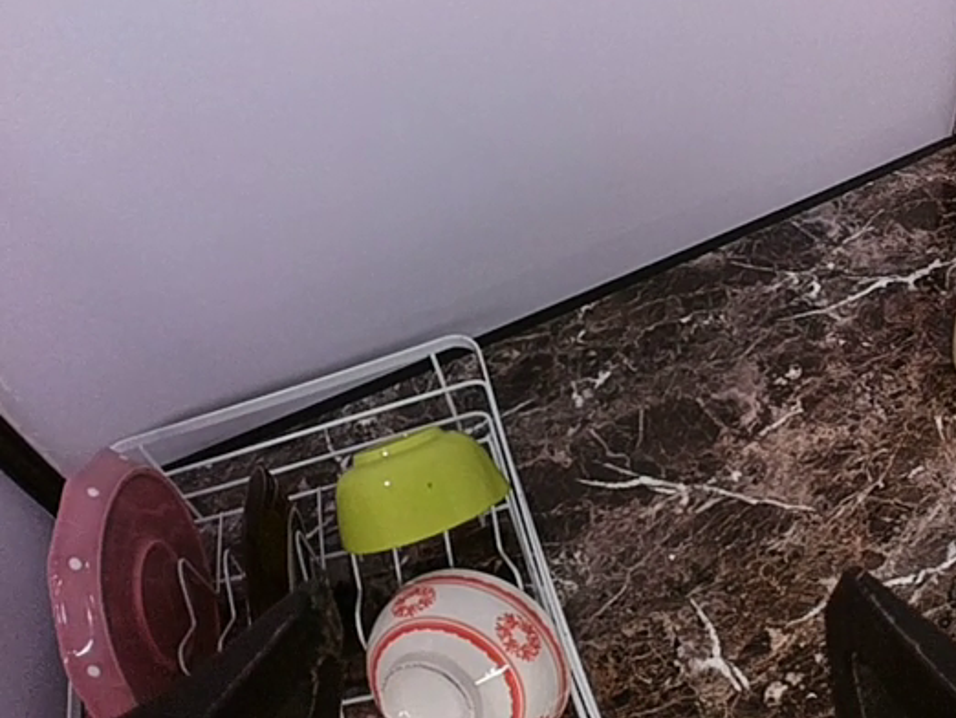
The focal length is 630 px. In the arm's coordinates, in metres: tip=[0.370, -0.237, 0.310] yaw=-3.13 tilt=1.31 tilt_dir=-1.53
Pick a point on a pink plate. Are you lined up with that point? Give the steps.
Pink plate: at (123, 532)
Where the gripper would land if it went straight down: below the picture
Gap right in the picture ≈ -0.263 m
Gap up in the picture ≈ 0.078 m
Picture right, in the arm's axes = (cos(yaw), sin(yaw)) = (cos(-3.13), sin(-3.13)) = (-1.000, -0.012)
Picture up, in the arm's axes = (-sin(yaw), cos(yaw)) = (0.012, -1.000)
Move = gap right · picture right + gap up · picture up = -0.263 · (-1.000, -0.012) + 0.078 · (0.012, -1.000) = (0.264, -0.075) m
Goal = tip + move = (0.370, -0.237) + (0.264, -0.075) = (0.634, -0.312) m
Length of the move = √(0.264² + (-0.075)²) = 0.274 m
Lined up (within 0.02 m)? 0.274 ≥ 0.02, so no
